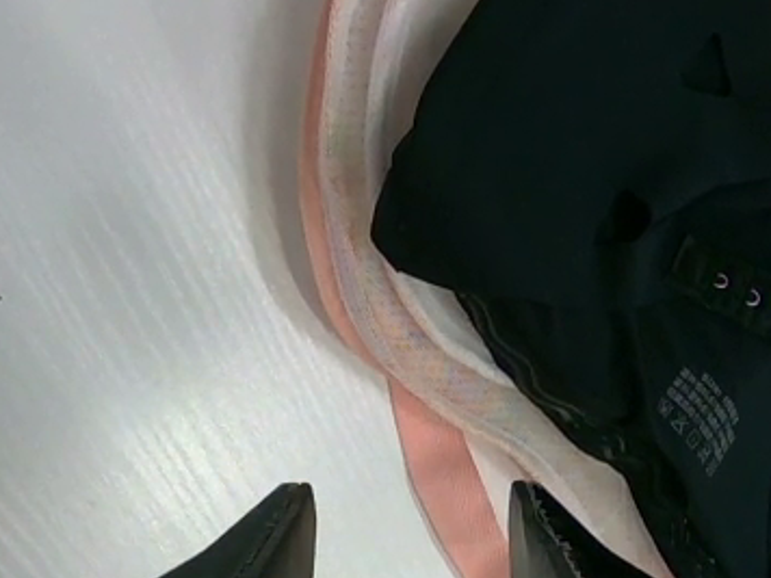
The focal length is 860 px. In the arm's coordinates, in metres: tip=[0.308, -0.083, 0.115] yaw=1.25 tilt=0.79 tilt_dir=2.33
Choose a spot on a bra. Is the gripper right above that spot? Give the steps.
Bra: at (674, 247)
Where the gripper would land: (240, 400)
Gap right in the picture ≈ 0.127 m
Gap up in the picture ≈ 0.042 m
Picture right, in the arm's axes = (cos(yaw), sin(yaw)) = (cos(1.25), sin(1.25)) = (0.315, 0.949)
Picture up, in the arm's axes = (-sin(yaw), cos(yaw)) = (-0.949, 0.315)
Move = gap right × picture right + gap up × picture up = 0.127 × (0.315, 0.949) + 0.042 × (-0.949, 0.315) = (0.000, 0.134) m
New position = tip + move = (0.308, -0.083) + (0.000, 0.134) = (0.308, 0.051) m
Length of the move = √(0.000² + 0.134²) = 0.134 m
Lined up (within 0.02 m)? 0.134 ≥ 0.02, so no
